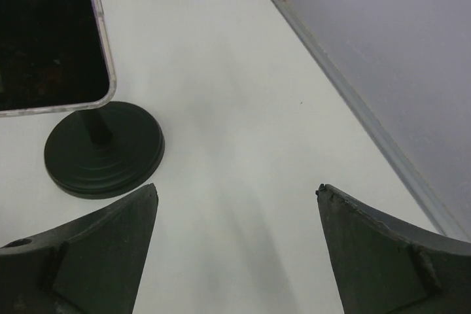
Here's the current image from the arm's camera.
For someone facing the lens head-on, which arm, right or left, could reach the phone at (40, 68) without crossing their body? right
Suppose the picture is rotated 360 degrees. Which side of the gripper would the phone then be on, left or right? left
